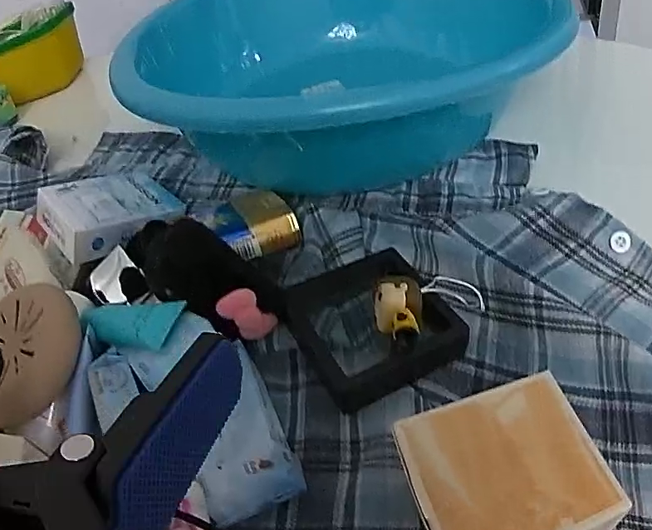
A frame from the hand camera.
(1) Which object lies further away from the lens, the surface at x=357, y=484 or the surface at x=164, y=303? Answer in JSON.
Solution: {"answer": "surface at x=164, y=303"}
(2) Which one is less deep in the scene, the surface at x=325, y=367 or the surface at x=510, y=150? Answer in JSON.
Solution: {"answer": "surface at x=325, y=367"}
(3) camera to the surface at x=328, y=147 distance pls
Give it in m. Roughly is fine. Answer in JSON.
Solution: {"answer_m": 0.26}
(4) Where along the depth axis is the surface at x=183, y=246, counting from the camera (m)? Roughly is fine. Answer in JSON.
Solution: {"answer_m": 0.23}
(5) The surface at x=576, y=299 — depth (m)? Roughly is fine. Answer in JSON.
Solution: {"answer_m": 0.24}
